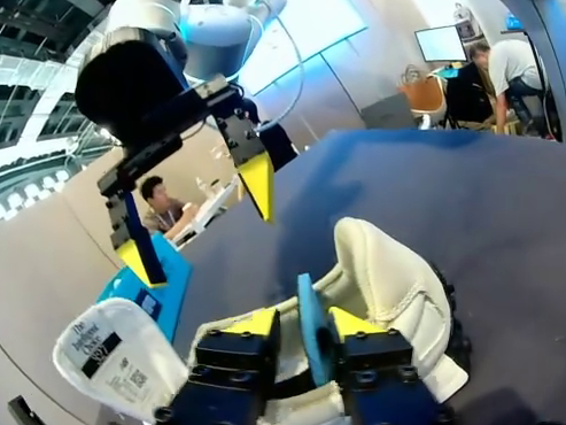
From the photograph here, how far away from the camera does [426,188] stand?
0.28 metres

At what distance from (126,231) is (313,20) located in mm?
1932

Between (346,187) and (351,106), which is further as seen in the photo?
(351,106)

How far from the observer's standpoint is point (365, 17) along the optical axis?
64.10 inches

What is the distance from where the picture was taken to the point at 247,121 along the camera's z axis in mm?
150

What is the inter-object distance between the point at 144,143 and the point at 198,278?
1.471ft

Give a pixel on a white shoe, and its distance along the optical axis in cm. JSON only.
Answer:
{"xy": [394, 278], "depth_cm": 8.9}

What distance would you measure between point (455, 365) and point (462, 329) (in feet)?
0.12

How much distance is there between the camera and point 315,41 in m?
1.48

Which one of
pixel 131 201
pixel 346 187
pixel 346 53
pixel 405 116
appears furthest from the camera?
pixel 346 53

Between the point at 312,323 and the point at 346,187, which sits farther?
the point at 346,187

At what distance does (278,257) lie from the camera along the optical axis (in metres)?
0.38

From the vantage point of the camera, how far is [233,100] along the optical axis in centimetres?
15.4

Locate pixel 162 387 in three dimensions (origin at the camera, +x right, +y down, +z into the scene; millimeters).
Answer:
(-81, 110, 111)

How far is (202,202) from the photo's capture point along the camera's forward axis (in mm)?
2313

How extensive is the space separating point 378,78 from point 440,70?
28.56 inches

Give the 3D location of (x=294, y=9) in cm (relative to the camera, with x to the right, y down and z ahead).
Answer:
(4.2, -152.4, 135.3)

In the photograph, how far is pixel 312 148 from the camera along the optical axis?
2.883ft
